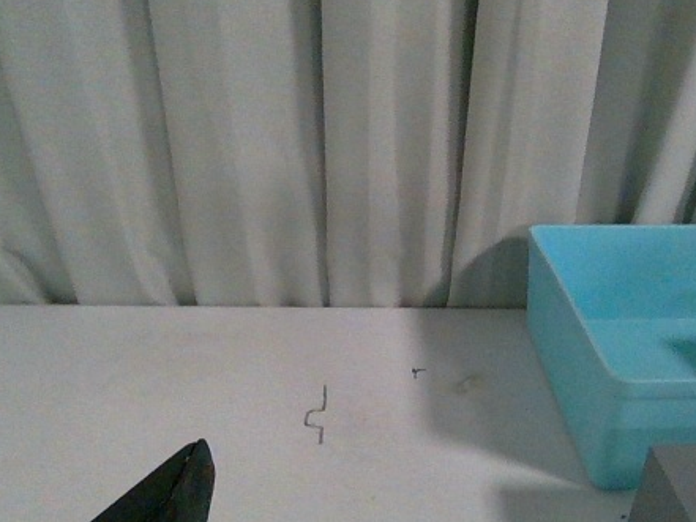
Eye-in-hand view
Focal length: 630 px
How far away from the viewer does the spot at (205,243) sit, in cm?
About 60.8 cm from the camera.
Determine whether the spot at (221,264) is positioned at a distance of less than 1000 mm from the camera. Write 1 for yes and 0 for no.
1
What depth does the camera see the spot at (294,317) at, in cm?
It's about 62.9 cm away.
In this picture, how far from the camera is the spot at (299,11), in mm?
509 mm.
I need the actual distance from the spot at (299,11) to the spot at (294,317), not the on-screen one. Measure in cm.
About 27.7 cm, straight-line.
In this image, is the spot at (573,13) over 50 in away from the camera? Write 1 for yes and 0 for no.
0
